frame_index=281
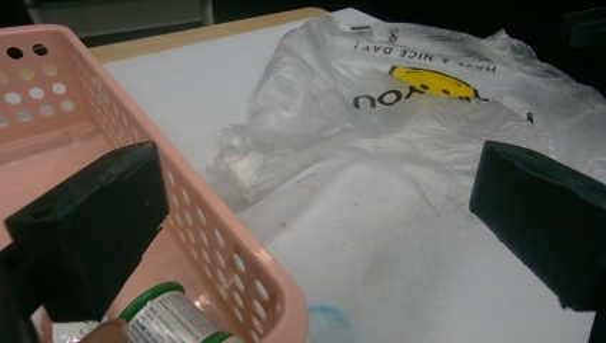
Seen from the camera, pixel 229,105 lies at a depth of 328 mm.
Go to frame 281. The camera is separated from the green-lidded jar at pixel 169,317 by 135 mm.
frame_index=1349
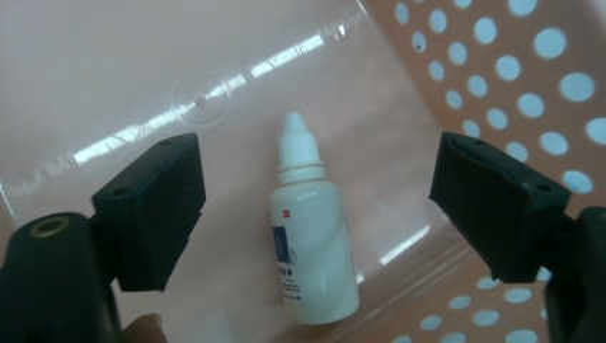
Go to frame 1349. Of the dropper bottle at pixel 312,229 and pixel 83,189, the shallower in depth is the dropper bottle at pixel 312,229.
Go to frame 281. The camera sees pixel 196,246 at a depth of 167 mm.
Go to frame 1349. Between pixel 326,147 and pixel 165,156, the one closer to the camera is pixel 165,156.
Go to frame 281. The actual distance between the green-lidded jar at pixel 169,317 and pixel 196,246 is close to 40 mm.
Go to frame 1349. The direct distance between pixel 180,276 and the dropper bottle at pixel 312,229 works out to 68 mm.
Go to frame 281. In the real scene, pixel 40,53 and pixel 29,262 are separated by 287 mm, point to point.
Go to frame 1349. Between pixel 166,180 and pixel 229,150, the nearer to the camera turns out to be pixel 166,180.
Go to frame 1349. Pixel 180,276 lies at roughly 141 mm from the camera.
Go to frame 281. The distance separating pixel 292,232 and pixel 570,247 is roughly 174 mm.
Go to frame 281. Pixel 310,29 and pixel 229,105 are 191 mm apart.
